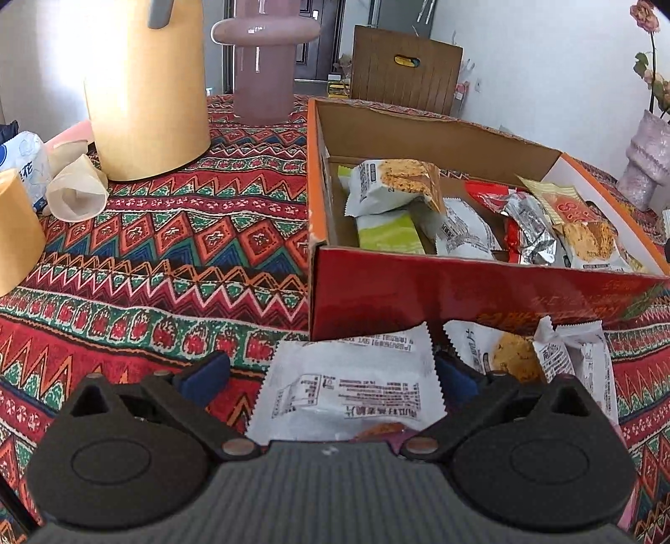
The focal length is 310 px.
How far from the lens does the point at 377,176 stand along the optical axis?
21.0 cm

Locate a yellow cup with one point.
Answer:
(17, 234)

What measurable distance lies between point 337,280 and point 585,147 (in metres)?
1.188

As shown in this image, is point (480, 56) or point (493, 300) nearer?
point (493, 300)

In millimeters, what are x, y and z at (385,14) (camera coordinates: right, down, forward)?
(483, -2370, 2028)

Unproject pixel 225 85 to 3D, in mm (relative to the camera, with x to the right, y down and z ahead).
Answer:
(-1127, -2064, 2740)

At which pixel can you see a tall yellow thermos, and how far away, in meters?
(146, 88), 0.209 meters

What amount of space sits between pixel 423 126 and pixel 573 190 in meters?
0.201

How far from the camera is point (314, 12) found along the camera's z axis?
315.7cm

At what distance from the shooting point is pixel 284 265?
20.6 centimetres

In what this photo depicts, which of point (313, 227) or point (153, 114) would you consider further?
point (153, 114)

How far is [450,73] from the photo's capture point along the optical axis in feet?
2.936

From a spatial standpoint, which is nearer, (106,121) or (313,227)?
(313,227)

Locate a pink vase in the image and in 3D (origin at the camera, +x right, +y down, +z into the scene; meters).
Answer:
[264, 63], at (-0.089, -0.283, 0.333)

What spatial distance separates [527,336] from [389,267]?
0.125m

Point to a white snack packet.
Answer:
(351, 388)

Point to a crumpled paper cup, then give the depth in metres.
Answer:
[76, 192], 0.216 metres

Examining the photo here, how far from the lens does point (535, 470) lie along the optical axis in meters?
0.043

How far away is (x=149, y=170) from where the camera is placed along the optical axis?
26.7cm

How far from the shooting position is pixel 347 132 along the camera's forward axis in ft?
0.958

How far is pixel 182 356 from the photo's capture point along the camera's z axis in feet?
0.499

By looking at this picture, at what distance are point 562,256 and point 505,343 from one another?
0.120 metres
